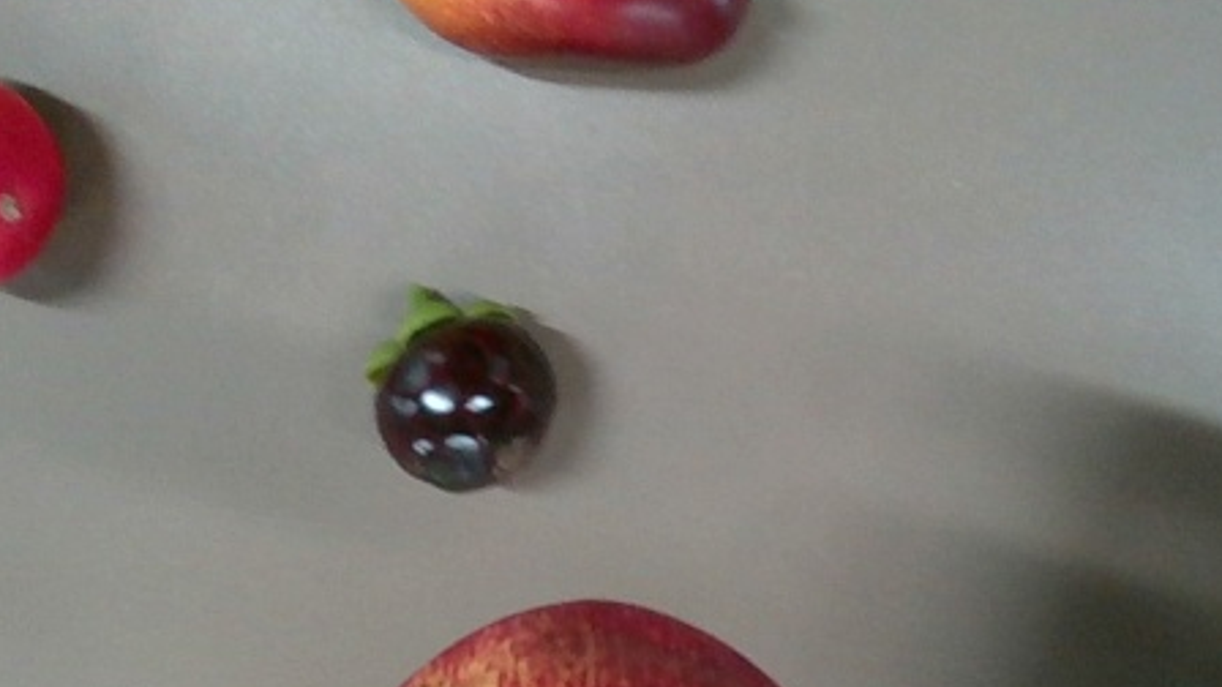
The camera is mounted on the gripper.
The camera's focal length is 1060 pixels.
<question>What's the grasp width for the small dark maroon fruit at x=465, y=380 in cm?</question>
<answer>approx. 6.2 cm</answer>
<question>What's the distance to the small dark maroon fruit at x=465, y=380 from the camera position in cm?</question>
<answer>approx. 33.7 cm</answer>
